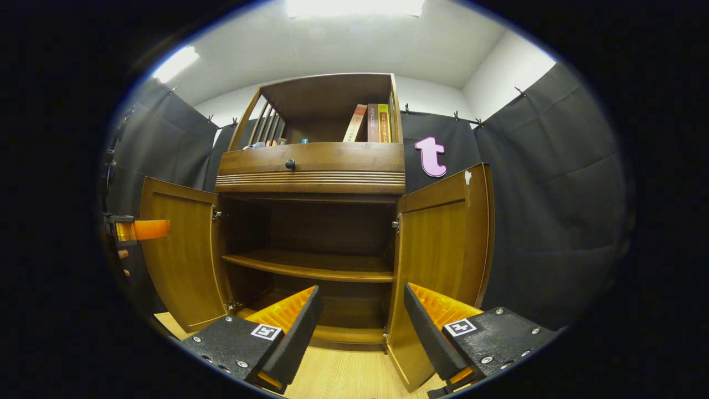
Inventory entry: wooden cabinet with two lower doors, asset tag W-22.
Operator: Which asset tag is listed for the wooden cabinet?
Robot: The wooden cabinet's asset tag is W-22.
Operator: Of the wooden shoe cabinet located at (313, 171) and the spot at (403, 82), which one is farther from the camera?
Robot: spot at (403, 82)
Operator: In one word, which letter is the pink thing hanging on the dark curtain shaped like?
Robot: T
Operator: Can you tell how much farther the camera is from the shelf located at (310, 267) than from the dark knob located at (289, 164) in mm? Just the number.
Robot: 86
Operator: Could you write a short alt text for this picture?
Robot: A wooden cabinet with its lower doors open stands in front of a robot gripper in a room hung with dark curtains.
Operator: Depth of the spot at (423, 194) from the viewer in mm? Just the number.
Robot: 299
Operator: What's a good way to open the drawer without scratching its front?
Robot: Pull the knob gently and straight.
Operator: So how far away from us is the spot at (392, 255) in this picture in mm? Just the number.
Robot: 571
